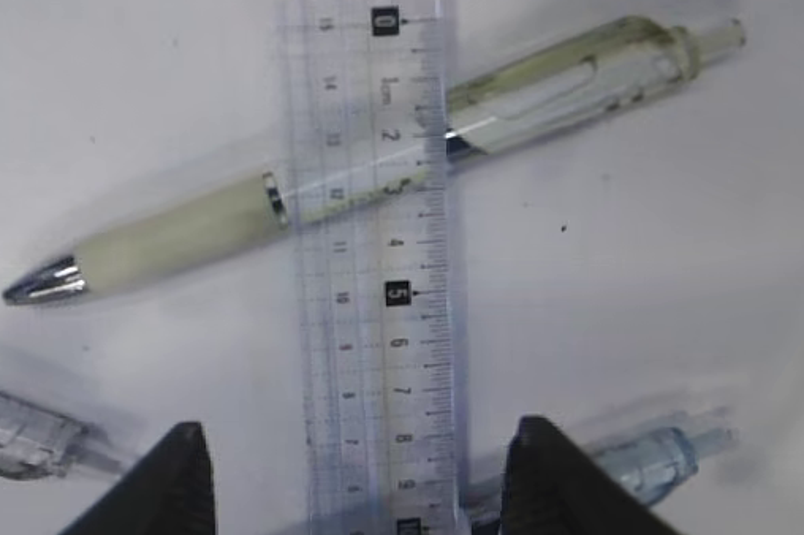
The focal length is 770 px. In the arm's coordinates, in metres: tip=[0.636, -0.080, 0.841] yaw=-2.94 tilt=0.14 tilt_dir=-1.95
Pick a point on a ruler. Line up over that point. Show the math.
Ruler: pixel (380, 326)
Going straight down, the gripper lands at: (336, 337)
Gap right in the image ~ 0.010 m
Gap up in the image ~ 0.002 m
Image right, in the arm's axes = (cos(yaw), sin(yaw)) = (cos(-2.94), sin(-2.94)) = (-0.980, -0.200)
Image up, in the arm's axes = (-sin(yaw), cos(yaw)) = (0.200, -0.980)
Move = gap right * image right + gap up * image up = 0.010 * (-0.980, -0.200) + 0.002 * (0.200, -0.980) = (-0.009, -0.004) m
New position = tip + move = (0.636, -0.080) + (-0.009, -0.004) = (0.627, -0.084) m
Length of the move = sqrt((-0.009)**2 + (-0.004)**2) = 0.010 m
Lined up to begin with (within 0.02 m)? 0.010 < 0.02, so yes
